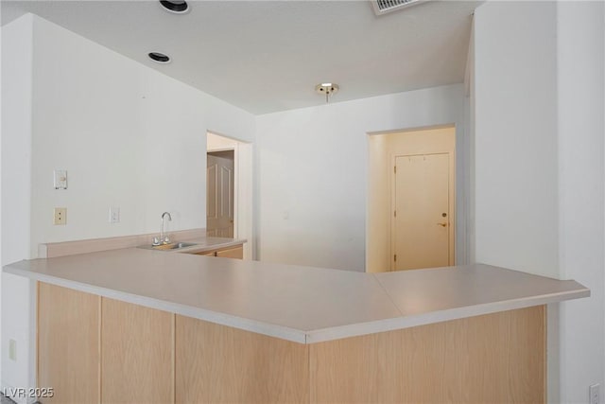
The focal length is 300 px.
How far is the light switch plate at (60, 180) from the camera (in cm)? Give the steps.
Opposite edges: (60, 169), (60, 189)
Physical size ~ 12.7 cm
Size in the image = 189 - 169 = 20 px
Distance = focal length * physical size / size in the image = 300 * 12.7 / 20 = 190.5 cm
